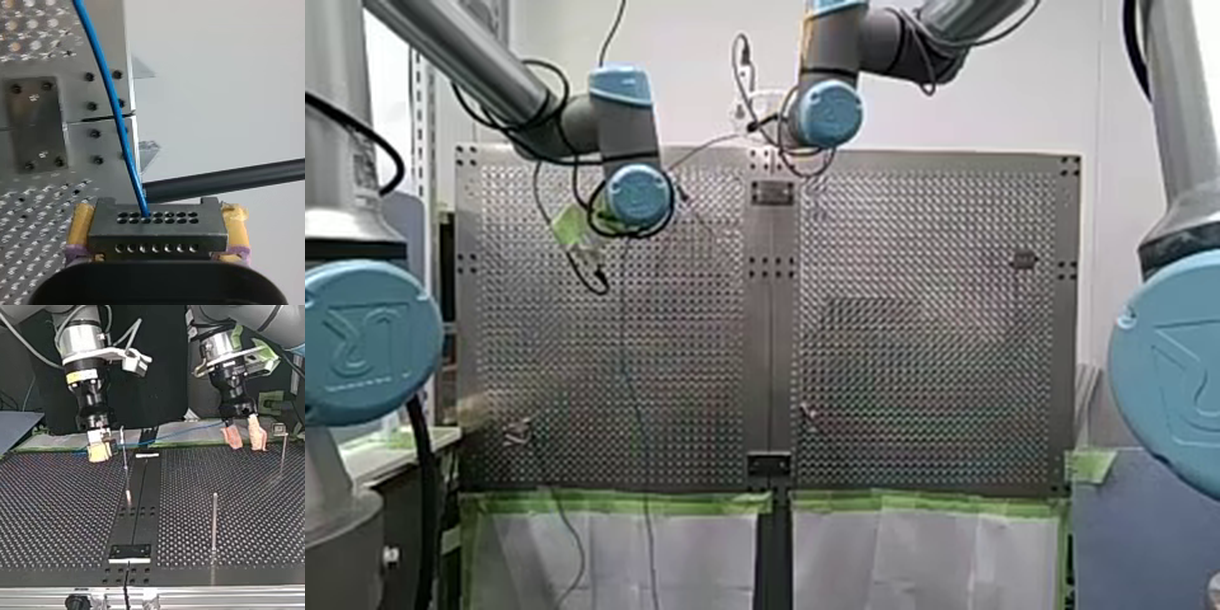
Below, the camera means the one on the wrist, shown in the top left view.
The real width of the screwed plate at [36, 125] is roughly 0.053 metres.
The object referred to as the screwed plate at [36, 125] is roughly 0.097 metres long.
